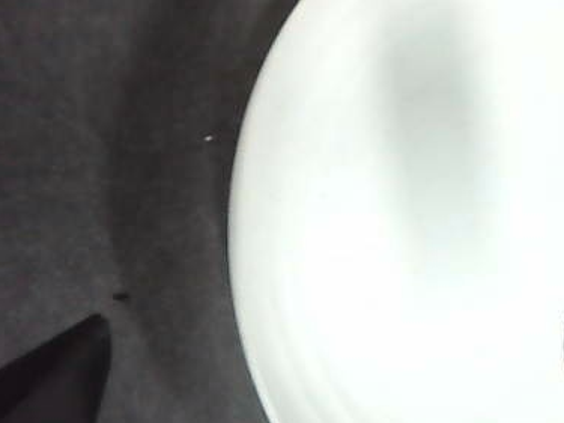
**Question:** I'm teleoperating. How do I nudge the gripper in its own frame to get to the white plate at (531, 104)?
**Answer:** right by 59 mm; up by 14 mm; forward by 103 mm

